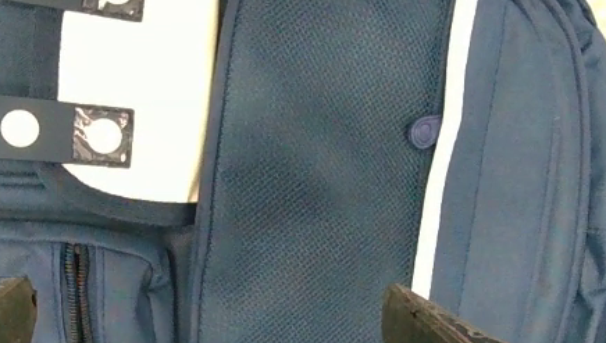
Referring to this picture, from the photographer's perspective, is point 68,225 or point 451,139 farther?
point 451,139

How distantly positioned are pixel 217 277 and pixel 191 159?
5.3 centimetres

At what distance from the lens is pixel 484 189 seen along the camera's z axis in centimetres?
28.7

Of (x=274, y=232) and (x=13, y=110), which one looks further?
(x=274, y=232)

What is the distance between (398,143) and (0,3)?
0.570ft

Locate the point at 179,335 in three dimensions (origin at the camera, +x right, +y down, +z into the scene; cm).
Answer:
(-5.6, 7.5, 26.7)

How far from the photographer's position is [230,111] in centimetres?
25.6

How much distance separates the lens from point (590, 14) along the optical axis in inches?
12.48

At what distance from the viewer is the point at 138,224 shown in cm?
25.8

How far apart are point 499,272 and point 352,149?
0.301 ft

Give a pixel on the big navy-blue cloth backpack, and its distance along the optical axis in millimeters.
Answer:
(310,236), 267 millimeters

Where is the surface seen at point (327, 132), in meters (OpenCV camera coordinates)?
(0.010, -0.016, 0.267)

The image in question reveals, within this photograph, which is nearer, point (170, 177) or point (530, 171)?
point (170, 177)

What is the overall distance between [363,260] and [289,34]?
0.339 feet

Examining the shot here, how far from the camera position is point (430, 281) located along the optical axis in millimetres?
279

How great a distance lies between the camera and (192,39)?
0.26 m

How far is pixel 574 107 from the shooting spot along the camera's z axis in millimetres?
309

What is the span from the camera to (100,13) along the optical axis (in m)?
0.24
